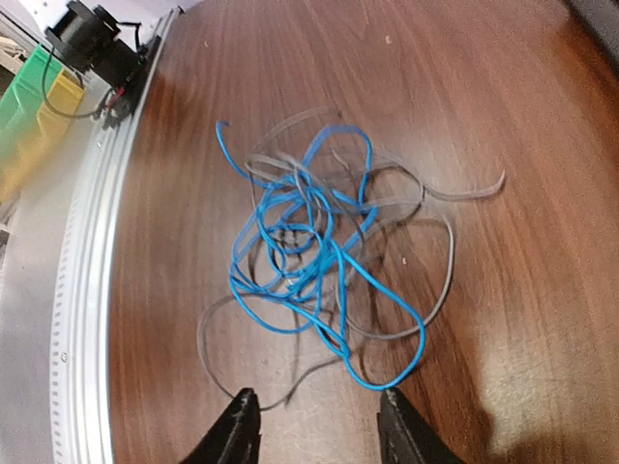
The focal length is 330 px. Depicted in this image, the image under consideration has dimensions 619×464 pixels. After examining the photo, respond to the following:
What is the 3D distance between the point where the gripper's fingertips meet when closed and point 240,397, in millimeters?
25

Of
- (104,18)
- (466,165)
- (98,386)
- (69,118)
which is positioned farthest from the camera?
(69,118)

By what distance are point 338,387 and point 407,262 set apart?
0.070 meters

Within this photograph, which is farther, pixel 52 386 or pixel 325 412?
pixel 52 386

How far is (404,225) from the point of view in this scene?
0.534 ft

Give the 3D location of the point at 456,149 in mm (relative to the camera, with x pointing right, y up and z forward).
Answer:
(78, 44, 165)

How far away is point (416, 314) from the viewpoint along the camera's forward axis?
131mm

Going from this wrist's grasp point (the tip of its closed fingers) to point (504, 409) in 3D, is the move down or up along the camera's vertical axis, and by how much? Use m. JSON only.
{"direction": "down", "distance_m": 0.023}

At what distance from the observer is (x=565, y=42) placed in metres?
0.154

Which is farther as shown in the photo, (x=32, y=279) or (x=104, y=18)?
(x=32, y=279)

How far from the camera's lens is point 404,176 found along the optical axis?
0.567 ft

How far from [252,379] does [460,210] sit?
0.464 ft

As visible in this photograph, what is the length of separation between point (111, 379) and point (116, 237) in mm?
131

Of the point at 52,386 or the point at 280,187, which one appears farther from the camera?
the point at 52,386

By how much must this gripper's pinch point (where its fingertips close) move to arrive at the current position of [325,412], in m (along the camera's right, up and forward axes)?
(0.004, -0.035, 0.052)

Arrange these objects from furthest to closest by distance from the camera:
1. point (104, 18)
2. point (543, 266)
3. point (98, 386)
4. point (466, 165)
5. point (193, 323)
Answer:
point (104, 18) → point (98, 386) → point (193, 323) → point (466, 165) → point (543, 266)

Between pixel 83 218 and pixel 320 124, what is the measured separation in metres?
0.301

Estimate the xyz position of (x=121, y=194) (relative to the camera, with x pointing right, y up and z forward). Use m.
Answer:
(-0.198, 0.036, 0.296)

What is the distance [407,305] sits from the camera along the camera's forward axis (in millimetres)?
147

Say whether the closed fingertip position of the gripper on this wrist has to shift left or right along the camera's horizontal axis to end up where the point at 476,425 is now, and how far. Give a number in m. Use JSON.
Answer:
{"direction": "right", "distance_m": 0.069}

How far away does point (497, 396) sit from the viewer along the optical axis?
115 millimetres

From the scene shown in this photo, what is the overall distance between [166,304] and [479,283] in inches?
7.78

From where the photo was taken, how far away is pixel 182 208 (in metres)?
0.241

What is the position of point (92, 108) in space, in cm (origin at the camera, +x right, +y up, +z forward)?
(-39.8, 21.7, 46.9)

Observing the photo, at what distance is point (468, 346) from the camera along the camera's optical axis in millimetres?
129

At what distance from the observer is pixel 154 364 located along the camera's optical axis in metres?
0.199

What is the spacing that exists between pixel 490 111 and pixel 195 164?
22.0 centimetres
